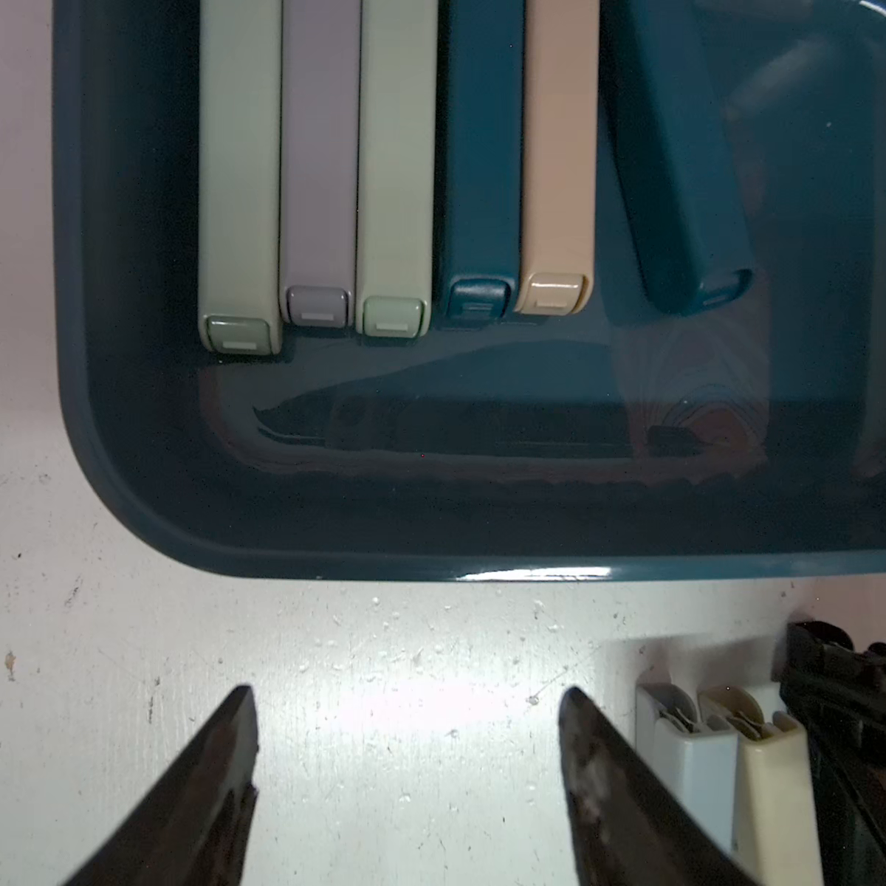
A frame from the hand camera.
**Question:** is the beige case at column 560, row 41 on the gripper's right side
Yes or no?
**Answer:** yes

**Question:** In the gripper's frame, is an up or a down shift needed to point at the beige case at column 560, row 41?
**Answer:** Up.

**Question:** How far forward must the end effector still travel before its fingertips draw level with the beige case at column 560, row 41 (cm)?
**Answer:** Approx. 16.2 cm.

